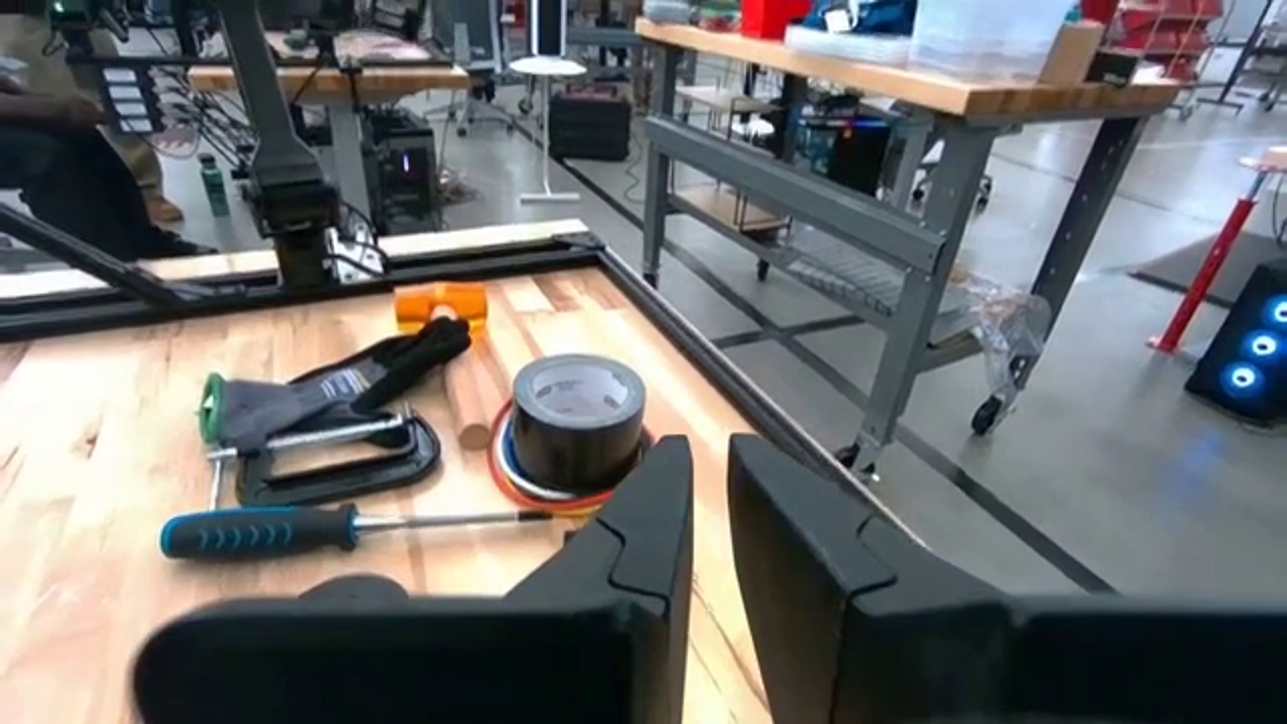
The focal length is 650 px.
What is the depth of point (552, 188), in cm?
382.3
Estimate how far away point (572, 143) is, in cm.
423.3
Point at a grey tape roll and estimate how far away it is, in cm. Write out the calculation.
Pixel: (578, 391)
Edges: (579, 354), (579, 493)
Size in pixels = 493 - 354 = 139 px
True size ≈ 11.9 cm
Distance from the camera = focal length * true size / size in pixels = 650 * 11.9 / 139 = 55.6 cm
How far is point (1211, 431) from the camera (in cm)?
206.4
